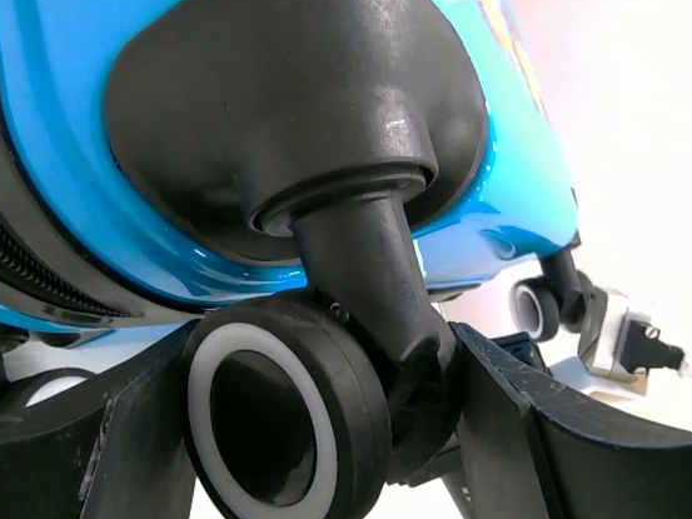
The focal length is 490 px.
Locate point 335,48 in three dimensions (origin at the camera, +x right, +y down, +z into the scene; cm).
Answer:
(-0.2, -4.3, 9.9)

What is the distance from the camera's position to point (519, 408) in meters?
0.085

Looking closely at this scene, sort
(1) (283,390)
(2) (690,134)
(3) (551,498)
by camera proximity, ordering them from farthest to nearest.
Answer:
(2) (690,134) → (1) (283,390) → (3) (551,498)

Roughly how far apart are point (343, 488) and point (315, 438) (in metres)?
0.011

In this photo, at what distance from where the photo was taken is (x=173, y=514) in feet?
0.352

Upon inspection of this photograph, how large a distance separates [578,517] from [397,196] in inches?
2.74

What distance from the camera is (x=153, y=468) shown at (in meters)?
0.098

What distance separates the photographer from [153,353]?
0.370ft

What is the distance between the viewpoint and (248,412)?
0.102 m

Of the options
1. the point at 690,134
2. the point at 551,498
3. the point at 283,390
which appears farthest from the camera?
the point at 690,134

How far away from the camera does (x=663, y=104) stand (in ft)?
2.041

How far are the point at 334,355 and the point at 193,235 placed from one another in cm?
5.5

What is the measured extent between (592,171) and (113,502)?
2.340ft

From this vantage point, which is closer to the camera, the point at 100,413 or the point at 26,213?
the point at 100,413

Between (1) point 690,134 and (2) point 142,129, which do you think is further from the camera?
(1) point 690,134

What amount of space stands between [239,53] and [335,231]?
4.2cm

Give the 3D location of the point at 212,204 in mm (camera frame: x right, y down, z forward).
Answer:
(-33, -13, 119)

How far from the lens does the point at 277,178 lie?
100 mm

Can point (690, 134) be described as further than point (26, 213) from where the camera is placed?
Yes

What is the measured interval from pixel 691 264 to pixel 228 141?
672 mm

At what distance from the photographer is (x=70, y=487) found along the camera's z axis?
6.9 centimetres

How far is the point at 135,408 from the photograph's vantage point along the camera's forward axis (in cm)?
9.0

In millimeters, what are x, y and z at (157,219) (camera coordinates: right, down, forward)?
(-48, -10, 124)
